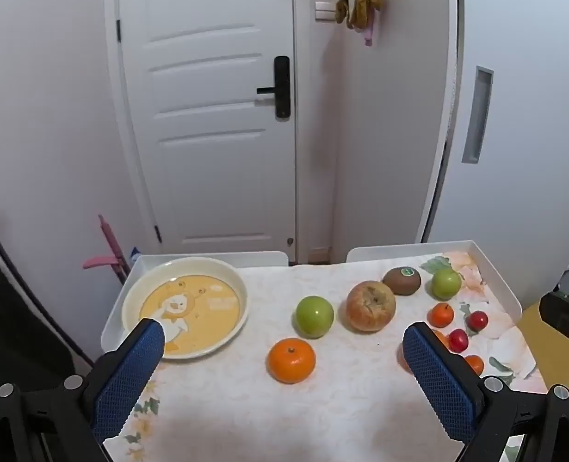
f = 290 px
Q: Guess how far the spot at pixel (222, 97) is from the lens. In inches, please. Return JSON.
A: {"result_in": 43.2}
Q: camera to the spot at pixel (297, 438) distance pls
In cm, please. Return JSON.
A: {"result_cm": 25.4}
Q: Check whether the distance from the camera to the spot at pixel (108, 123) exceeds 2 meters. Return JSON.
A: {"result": false}
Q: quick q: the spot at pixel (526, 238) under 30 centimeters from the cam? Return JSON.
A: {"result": false}
